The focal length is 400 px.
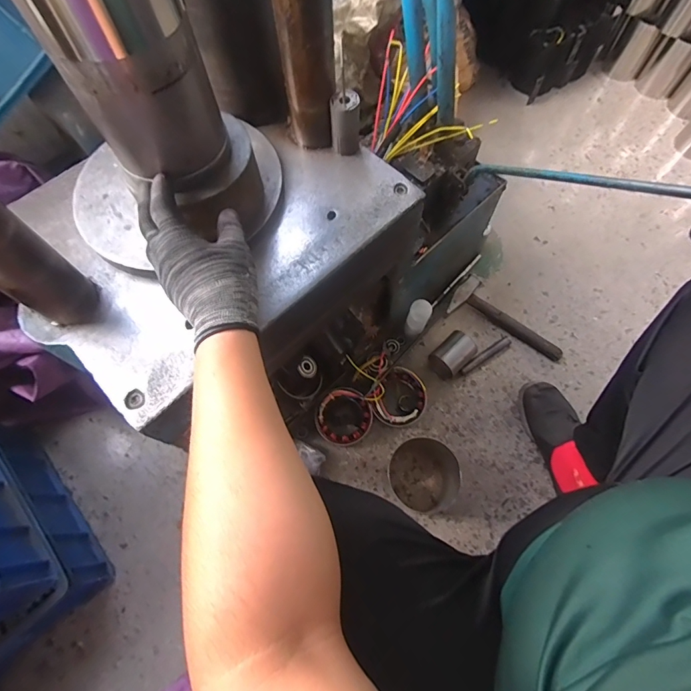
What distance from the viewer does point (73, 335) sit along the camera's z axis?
471mm

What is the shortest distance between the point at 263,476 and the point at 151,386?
0.734 feet

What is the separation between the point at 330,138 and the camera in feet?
1.843

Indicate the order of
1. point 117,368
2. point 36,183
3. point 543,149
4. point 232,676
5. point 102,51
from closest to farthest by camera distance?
point 232,676 → point 102,51 → point 117,368 → point 36,183 → point 543,149

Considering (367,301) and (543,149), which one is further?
(543,149)

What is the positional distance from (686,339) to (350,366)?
563 mm

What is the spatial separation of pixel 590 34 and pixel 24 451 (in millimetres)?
1798

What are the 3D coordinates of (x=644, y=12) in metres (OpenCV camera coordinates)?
(0.875, -0.972, 1.156)

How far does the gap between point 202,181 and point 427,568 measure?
1.496ft

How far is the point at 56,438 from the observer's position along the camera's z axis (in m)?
0.851

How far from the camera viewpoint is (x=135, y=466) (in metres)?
0.841

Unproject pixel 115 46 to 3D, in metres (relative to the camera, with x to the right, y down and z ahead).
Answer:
(-0.183, -0.238, 0.322)

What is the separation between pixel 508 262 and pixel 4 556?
3.672 feet

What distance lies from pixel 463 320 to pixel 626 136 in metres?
0.828

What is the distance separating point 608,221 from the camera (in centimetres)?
105.8

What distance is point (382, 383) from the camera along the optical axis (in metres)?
0.855

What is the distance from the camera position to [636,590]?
28.4 cm

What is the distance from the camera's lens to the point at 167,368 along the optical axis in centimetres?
45.7

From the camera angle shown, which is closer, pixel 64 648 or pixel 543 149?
pixel 64 648

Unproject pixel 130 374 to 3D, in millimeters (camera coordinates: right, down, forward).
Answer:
(-240, 32, 454)

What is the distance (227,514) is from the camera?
0.907 ft

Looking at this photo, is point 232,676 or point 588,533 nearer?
point 232,676

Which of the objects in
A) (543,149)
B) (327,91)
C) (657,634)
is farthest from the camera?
(543,149)
